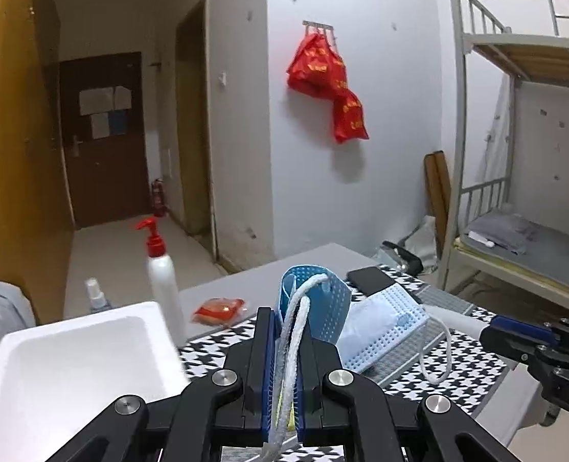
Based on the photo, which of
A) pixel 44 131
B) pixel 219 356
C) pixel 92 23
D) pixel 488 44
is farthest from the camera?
pixel 92 23

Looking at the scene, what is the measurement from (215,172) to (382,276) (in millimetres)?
1709

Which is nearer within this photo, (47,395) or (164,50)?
(47,395)

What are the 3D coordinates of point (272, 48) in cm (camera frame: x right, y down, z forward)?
(-5.3, -86.4, 131.5)

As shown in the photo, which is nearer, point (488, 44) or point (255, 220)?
point (488, 44)

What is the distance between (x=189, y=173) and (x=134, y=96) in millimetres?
1471

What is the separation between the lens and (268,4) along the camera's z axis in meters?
1.227

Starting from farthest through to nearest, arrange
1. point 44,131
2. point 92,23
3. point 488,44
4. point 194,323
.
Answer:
point 92,23 → point 44,131 → point 488,44 → point 194,323

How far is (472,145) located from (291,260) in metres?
2.082

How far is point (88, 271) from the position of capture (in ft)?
7.399

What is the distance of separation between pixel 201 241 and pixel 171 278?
246.9 cm

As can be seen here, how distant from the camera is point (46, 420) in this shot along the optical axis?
0.658 ft

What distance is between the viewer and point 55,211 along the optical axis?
2174 millimetres

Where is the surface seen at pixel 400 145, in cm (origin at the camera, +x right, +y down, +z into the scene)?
(79.4, -58.6, 199.9)

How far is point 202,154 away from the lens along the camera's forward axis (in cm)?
270.0

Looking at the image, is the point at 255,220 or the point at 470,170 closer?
the point at 255,220

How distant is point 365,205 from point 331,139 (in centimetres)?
51.5

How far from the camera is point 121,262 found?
7.980ft

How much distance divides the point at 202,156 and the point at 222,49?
46.60 inches

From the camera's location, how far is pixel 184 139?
8.772 ft

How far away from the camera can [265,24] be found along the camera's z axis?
1.278 metres

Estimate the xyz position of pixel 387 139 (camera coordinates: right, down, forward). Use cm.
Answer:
(67.1, -59.6, 190.9)

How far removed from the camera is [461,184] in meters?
1.343
